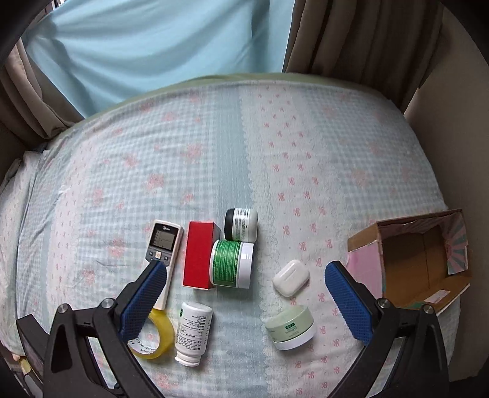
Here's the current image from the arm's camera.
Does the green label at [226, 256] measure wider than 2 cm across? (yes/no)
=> yes
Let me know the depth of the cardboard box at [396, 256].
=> 26.8 cm
